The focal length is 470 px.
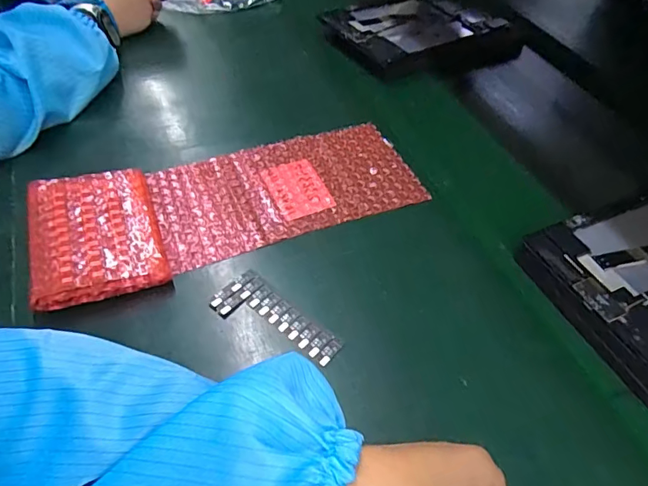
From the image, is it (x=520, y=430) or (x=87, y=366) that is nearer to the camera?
(x=87, y=366)

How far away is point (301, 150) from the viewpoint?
0.477m

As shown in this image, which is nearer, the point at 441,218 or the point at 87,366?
the point at 87,366

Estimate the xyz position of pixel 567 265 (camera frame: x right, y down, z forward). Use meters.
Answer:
(0.195, 0.018, 0.376)

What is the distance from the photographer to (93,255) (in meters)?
0.358

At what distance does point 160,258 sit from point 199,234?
0.159 ft

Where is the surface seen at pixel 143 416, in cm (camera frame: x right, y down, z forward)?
(-8.5, 8.2, 22.3)

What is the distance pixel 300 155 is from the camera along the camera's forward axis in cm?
47.3

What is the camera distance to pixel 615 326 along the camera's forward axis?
34.8 centimetres

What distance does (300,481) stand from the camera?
204mm

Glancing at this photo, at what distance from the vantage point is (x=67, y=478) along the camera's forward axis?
8.40 inches

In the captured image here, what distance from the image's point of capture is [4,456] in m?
0.224

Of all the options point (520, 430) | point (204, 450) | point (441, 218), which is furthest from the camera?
point (441, 218)

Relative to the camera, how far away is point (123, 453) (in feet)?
0.701

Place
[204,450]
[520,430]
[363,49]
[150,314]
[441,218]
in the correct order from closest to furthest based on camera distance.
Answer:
[204,450]
[520,430]
[150,314]
[441,218]
[363,49]

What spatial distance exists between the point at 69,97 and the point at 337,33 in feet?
1.111

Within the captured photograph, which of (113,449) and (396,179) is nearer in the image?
(113,449)

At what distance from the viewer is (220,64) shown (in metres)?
0.598

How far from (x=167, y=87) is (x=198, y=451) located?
1.543 ft

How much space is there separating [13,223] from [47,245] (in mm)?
101

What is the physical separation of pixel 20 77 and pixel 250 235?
0.852 feet

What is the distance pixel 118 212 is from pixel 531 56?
0.643 metres

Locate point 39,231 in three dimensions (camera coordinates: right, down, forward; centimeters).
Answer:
(-21.9, -0.9, 36.2)
